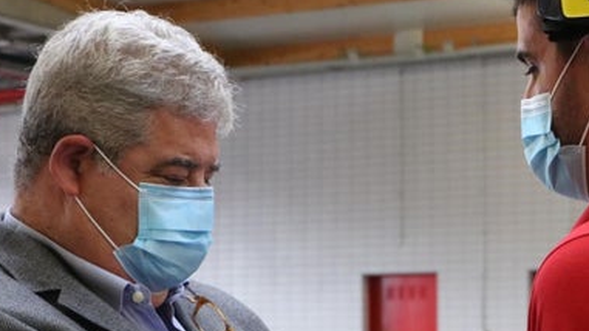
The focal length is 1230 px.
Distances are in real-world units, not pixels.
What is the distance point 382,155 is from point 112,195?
1338 centimetres

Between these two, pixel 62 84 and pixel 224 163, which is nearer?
pixel 62 84

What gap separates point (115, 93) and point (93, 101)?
4 centimetres

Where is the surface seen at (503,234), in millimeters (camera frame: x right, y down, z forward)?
(2466, 810, 14348)

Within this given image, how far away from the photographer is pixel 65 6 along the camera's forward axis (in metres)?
14.1

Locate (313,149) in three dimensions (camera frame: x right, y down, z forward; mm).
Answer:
(240, -206, 15762)

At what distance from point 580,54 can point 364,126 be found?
546 inches

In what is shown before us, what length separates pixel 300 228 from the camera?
1578cm

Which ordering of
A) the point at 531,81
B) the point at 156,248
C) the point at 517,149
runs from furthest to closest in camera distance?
the point at 517,149, the point at 156,248, the point at 531,81

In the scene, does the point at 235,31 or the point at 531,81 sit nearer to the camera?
the point at 531,81

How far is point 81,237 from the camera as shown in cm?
198

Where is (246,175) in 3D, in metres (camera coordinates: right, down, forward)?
(-0.63, 0.14, 16.27)

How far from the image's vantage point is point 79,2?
45.8 feet

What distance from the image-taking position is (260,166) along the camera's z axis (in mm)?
16158

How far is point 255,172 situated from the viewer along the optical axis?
1621 centimetres

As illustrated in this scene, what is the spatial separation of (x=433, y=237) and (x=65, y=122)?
13.1 m

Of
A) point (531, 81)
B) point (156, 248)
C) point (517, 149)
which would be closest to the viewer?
point (531, 81)

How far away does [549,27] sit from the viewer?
1.56m

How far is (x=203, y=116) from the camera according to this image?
1976 mm

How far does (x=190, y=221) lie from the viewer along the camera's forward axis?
2.04 m

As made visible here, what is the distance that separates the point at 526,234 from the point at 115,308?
1256cm

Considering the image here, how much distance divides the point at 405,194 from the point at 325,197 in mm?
1137
